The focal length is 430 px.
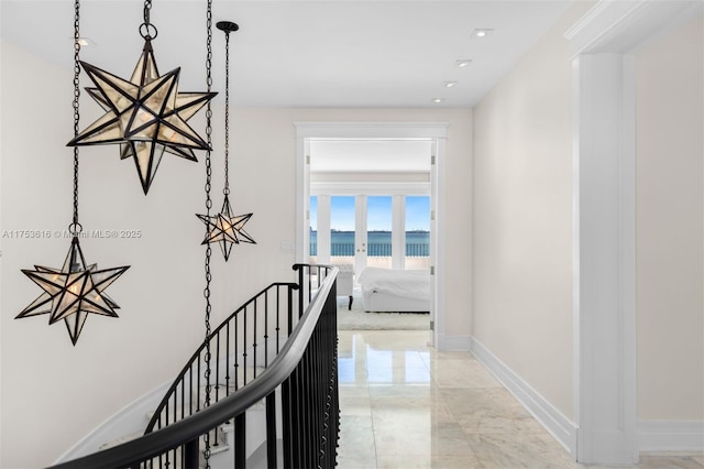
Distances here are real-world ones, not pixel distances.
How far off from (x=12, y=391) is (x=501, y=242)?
4.18 metres

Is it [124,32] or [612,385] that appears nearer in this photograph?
[612,385]

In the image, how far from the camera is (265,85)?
13.9 feet

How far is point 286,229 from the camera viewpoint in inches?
199

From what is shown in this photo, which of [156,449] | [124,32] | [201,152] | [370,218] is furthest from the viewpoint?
[370,218]

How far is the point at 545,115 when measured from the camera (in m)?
3.14

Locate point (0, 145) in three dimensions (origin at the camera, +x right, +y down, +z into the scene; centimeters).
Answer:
(-260, -65, 319)

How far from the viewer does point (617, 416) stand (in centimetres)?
258

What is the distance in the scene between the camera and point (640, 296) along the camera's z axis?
2.64m

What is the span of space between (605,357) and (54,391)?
13.3ft

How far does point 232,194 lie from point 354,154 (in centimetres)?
364

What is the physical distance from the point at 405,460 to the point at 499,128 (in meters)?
3.03

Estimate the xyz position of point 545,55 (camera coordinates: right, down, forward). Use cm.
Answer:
(140, -130, 315)

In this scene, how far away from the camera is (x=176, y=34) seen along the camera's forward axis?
3148 millimetres

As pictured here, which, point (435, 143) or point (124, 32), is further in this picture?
point (435, 143)

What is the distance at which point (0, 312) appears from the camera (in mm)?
3178

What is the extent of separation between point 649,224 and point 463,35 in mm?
1785

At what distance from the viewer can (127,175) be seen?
423 centimetres

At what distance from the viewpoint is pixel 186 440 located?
621 millimetres

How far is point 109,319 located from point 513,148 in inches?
156

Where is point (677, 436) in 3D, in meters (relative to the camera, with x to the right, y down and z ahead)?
(2.01, 1.25, 2.67)

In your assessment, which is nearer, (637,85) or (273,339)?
(637,85)

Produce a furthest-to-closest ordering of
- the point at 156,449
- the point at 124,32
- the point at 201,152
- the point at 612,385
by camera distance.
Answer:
1. the point at 201,152
2. the point at 124,32
3. the point at 612,385
4. the point at 156,449
